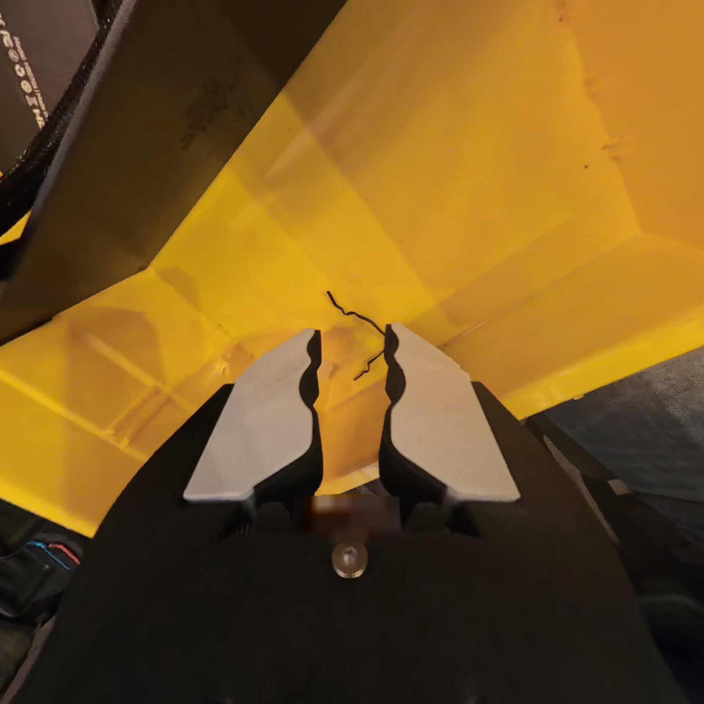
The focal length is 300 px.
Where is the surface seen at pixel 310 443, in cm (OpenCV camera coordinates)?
(-1.0, 2.3, 7.2)

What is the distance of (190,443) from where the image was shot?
7.3 centimetres

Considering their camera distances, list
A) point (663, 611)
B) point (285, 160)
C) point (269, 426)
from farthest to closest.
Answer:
point (663, 611)
point (285, 160)
point (269, 426)

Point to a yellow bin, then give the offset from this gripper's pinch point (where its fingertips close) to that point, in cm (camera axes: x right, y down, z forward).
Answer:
[438, 190], offset (3.5, -5.5, -2.2)

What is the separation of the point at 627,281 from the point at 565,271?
2.5 centimetres

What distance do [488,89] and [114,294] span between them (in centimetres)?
16.9

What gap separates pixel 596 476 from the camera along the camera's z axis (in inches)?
17.34

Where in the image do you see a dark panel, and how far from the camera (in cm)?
[152, 133], 7.2 cm

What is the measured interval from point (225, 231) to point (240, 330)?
5.3cm

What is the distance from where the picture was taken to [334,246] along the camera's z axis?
0.449 ft

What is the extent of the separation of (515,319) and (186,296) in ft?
0.546

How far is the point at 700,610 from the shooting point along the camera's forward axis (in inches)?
5.83

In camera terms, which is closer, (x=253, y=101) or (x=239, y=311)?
(x=253, y=101)

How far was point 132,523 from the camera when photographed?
57mm

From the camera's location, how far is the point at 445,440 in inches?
2.89

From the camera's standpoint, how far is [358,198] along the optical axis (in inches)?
4.92

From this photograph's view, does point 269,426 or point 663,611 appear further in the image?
point 663,611

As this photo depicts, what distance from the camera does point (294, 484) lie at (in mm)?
69

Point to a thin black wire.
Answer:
(354, 316)

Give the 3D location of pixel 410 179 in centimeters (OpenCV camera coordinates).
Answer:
(2.4, -7.0, 12.0)
